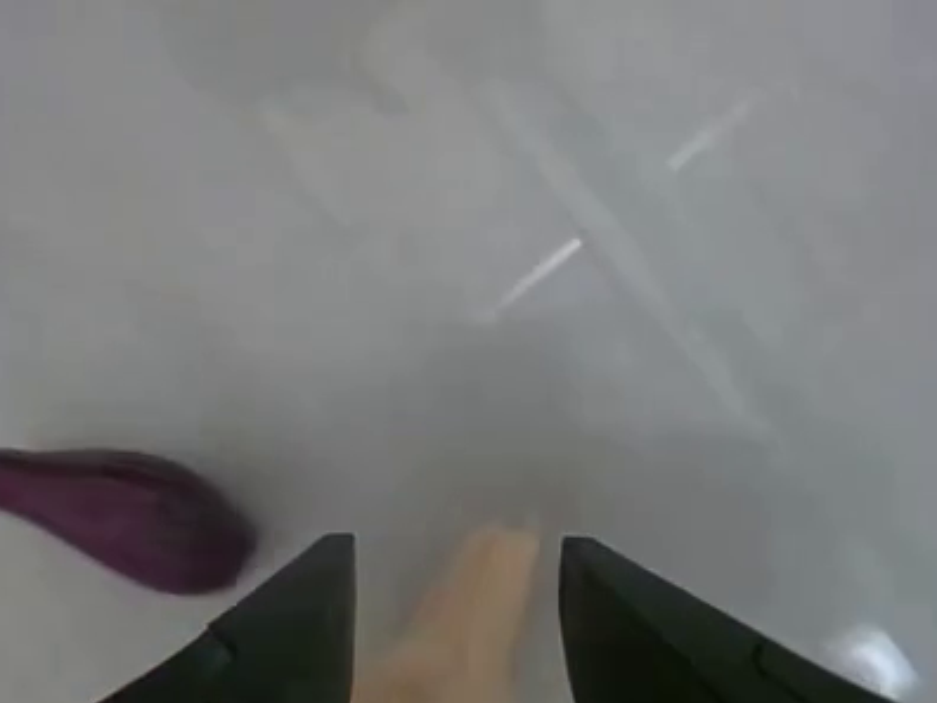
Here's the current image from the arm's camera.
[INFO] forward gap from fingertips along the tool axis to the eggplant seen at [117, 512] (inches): 1.3
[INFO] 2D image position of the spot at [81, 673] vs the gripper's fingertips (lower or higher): lower
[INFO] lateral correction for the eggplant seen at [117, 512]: left
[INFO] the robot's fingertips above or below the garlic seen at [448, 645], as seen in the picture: above
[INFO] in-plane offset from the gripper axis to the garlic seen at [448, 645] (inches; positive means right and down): (0.1, 1.6)
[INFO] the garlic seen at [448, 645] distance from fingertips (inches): 2.1
